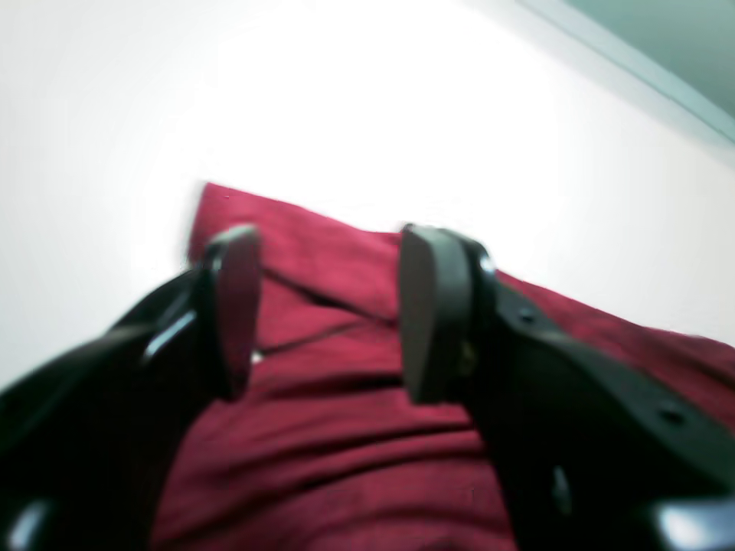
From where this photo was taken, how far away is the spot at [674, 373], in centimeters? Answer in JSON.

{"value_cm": 31.5}

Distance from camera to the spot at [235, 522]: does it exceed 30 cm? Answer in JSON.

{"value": false}

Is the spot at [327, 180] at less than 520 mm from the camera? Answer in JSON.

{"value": true}

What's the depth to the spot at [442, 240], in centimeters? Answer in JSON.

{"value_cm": 9.4}

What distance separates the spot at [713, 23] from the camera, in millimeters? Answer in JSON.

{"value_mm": 527}

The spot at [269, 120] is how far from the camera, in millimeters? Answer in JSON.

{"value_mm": 263}

